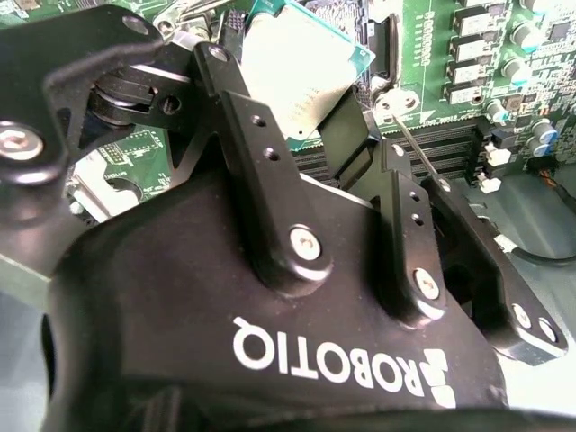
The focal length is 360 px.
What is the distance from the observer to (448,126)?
0.175 meters

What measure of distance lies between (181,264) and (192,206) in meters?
0.014

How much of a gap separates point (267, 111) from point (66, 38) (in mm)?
51

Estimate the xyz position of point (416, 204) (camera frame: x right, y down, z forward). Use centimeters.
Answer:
(3.7, -0.3, 10.1)

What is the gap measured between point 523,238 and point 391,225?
0.129 meters

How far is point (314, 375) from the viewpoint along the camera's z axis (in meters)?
0.062

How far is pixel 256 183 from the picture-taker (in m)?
0.076

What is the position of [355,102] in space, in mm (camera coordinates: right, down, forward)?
(28, -46, 145)

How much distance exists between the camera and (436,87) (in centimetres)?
16.0

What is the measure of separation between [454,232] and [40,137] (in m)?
0.118

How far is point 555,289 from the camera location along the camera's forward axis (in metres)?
0.163

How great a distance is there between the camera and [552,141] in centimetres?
17.9

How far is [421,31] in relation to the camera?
0.463ft

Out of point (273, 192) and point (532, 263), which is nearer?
point (273, 192)

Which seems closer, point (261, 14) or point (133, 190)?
point (261, 14)

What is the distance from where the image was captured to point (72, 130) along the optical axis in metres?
0.090

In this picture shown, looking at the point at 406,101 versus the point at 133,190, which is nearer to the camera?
the point at 406,101

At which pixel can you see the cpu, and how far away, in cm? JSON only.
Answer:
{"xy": [301, 67], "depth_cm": 14.1}
